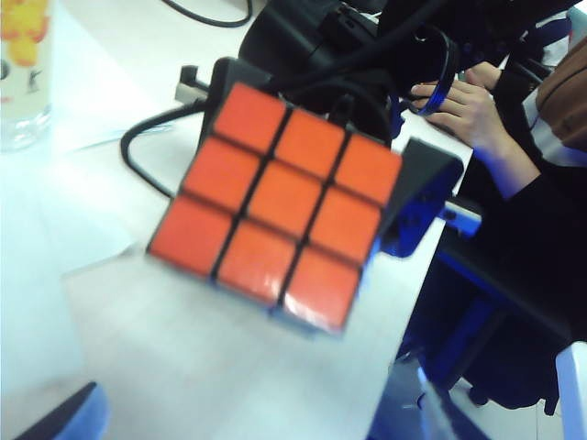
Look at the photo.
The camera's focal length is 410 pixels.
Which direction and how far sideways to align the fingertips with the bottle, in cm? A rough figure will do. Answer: 15 cm left
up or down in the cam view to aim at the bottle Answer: Up
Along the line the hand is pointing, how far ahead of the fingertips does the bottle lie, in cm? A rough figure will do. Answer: About 18 cm
